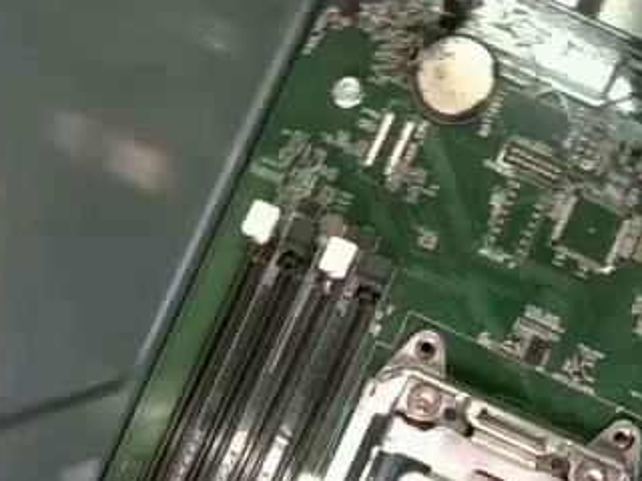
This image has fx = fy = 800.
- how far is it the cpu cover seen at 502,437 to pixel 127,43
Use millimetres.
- 129 mm
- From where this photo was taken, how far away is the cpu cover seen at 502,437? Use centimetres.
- 19.5 cm
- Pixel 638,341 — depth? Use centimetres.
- 19.8 cm
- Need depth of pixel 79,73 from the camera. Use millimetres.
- 119 mm
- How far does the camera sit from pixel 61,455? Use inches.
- 7.1 in
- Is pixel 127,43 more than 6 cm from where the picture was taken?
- yes
